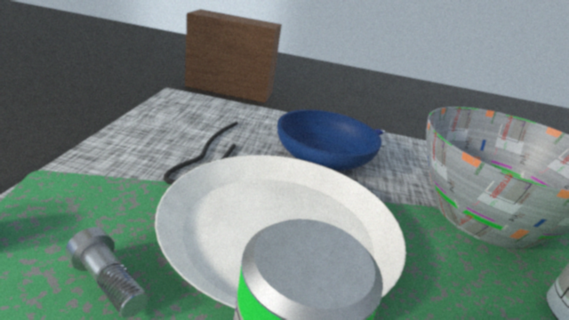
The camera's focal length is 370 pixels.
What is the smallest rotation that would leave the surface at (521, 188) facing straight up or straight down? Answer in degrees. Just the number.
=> 79
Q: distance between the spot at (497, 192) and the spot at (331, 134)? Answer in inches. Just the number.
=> 10.0
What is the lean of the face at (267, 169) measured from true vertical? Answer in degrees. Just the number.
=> 50
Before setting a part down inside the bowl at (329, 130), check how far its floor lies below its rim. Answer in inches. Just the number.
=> 1.4
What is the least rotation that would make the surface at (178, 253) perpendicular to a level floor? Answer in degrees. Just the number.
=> 50
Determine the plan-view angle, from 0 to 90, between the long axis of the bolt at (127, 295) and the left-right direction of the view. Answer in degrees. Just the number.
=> 43
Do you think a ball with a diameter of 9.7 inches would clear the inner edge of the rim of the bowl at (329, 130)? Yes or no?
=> no
